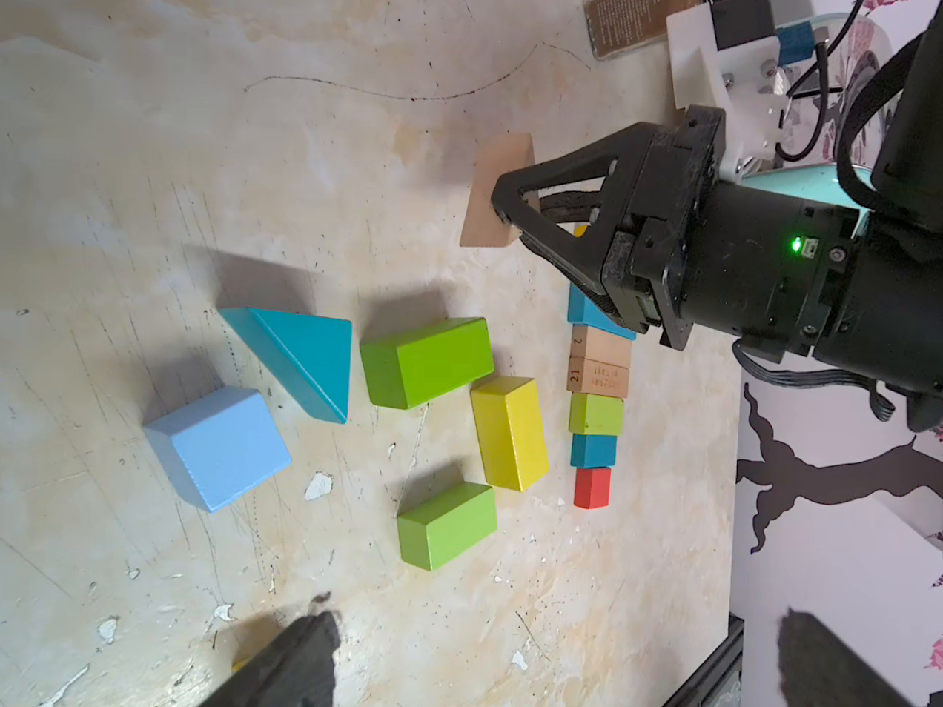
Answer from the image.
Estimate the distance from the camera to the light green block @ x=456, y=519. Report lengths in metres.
About 0.266 m

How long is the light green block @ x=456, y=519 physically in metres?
About 0.055 m

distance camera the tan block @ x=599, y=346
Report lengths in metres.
About 0.398 m

